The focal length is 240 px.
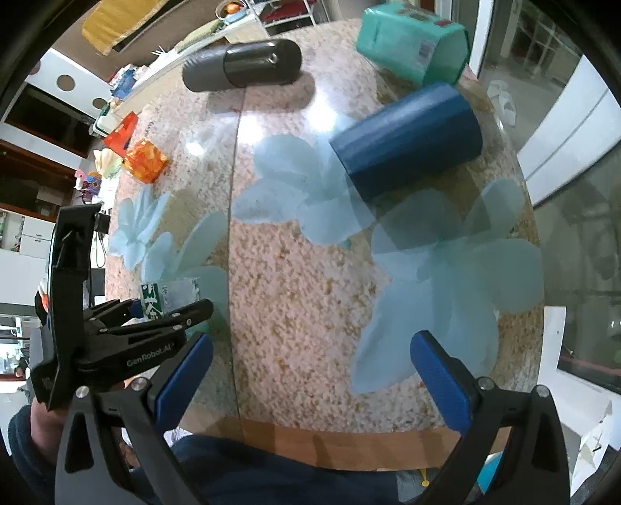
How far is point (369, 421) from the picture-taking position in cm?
18.5

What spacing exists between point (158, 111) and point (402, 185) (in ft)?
1.66

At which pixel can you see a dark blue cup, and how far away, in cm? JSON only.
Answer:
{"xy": [408, 140], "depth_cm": 14.4}

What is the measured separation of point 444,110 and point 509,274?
152 mm

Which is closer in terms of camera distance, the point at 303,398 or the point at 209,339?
the point at 209,339

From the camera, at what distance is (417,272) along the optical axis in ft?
0.62

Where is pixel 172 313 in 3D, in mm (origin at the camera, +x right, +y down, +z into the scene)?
(-111, 39, 163)

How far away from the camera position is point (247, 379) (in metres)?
0.22

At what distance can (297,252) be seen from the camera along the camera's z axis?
0.729ft

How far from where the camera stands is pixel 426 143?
142 millimetres

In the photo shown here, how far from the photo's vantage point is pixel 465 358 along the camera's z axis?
0.551 ft

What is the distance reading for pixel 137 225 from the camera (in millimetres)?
306

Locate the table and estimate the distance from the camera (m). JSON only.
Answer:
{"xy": [294, 295], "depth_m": 0.218}

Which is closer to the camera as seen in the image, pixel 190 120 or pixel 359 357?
pixel 359 357

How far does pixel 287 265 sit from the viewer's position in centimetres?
22.4

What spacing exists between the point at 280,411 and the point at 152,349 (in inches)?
5.88

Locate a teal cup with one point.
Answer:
[411, 42]

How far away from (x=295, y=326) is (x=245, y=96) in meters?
0.32

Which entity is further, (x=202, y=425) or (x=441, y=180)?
(x=202, y=425)

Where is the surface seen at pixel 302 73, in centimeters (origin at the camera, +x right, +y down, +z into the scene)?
(-1.4, -26.2, 24.9)

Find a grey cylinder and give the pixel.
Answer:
[244, 63]
